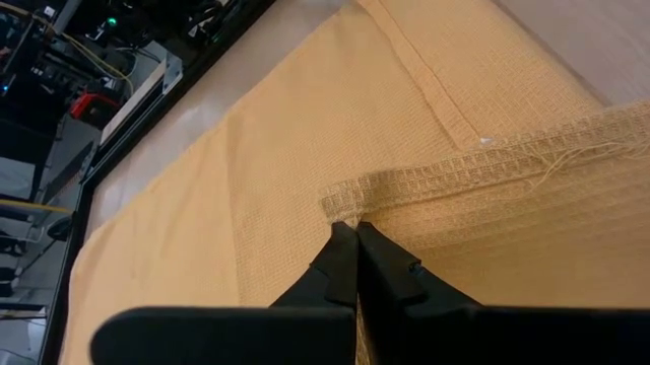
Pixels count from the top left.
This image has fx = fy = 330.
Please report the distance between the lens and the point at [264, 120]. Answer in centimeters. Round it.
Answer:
35cm
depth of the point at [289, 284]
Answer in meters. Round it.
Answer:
0.25m
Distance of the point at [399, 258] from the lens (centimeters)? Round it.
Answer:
8cm
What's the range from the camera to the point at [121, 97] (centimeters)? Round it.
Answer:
373cm
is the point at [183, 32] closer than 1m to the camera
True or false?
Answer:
true
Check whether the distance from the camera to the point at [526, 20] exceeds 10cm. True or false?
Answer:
true
